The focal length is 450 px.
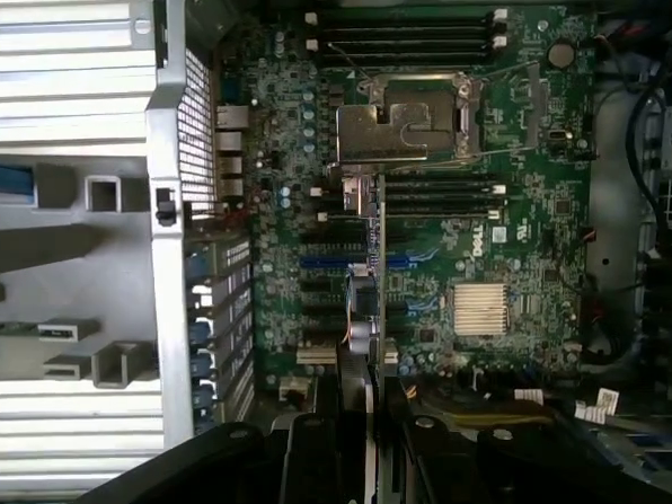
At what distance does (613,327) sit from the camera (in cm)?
38.3

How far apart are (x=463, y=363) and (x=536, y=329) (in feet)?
0.224

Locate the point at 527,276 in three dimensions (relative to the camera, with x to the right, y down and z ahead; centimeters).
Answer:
(16.2, 2.1, 38.0)

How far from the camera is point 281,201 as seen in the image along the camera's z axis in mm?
372

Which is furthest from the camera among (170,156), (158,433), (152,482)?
(158,433)

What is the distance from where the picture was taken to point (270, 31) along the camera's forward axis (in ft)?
1.186

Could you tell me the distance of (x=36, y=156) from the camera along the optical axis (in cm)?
39.0

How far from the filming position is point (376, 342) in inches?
5.67

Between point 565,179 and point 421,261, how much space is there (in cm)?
13.6

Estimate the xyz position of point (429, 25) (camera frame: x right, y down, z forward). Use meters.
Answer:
(0.075, -0.182, 0.357)

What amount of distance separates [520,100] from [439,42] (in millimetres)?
81

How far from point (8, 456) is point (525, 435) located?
1.673 feet

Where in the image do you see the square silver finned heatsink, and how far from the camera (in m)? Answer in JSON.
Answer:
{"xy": [482, 309], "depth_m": 0.377}

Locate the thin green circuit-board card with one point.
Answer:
[380,238]

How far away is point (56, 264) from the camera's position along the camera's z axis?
0.395 metres

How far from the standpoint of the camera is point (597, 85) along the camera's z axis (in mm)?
371

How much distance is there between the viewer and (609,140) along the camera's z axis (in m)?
0.378

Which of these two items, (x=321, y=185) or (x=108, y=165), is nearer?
(x=321, y=185)

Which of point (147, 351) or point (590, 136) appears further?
point (147, 351)
